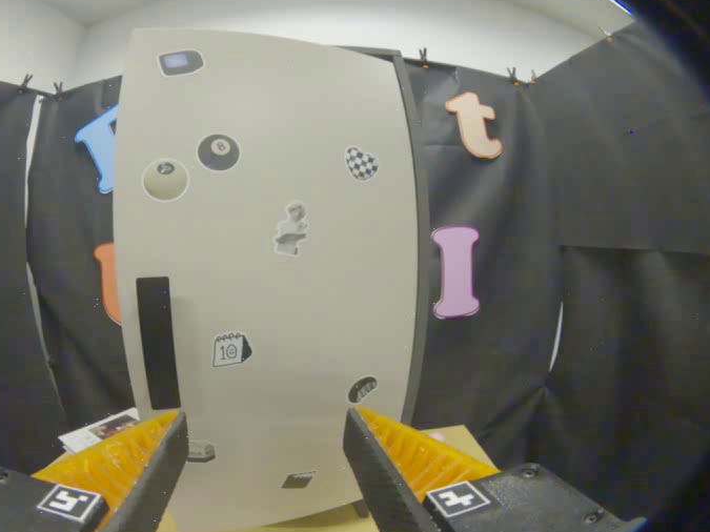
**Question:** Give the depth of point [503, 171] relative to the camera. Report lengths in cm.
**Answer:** 97.1 cm

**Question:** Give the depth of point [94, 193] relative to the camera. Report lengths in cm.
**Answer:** 74.7 cm

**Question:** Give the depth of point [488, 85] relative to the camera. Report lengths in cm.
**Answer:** 95.1 cm

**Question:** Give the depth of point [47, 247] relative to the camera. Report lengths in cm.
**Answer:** 69.0 cm

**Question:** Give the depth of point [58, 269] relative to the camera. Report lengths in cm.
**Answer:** 70.2 cm

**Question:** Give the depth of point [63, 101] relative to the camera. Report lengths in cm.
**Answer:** 69.9 cm

